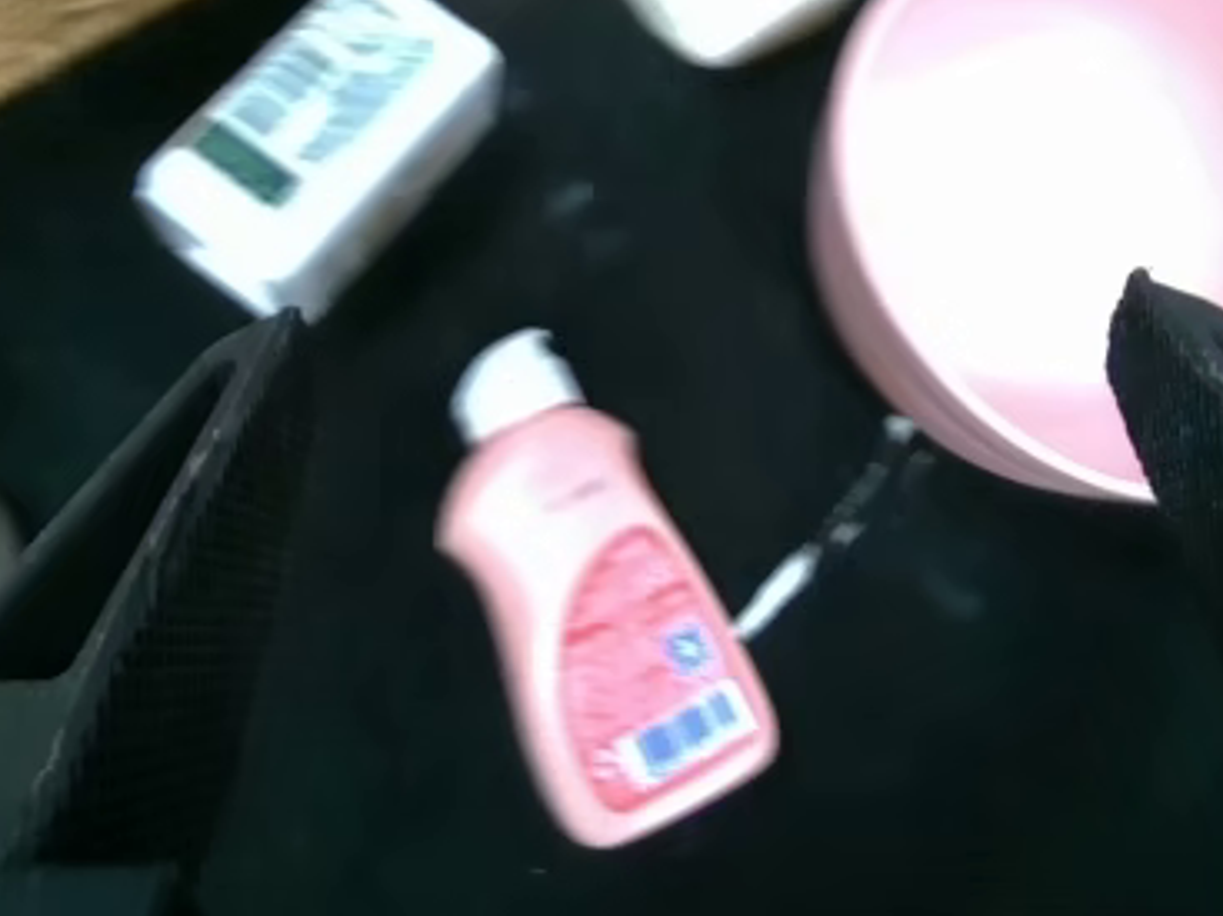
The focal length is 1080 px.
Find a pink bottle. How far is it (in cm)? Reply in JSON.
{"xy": [641, 707], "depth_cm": 23.4}
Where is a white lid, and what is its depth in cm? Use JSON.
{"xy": [518, 381], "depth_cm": 25.8}
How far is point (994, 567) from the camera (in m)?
0.29
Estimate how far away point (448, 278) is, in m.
0.28
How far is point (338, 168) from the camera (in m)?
0.24
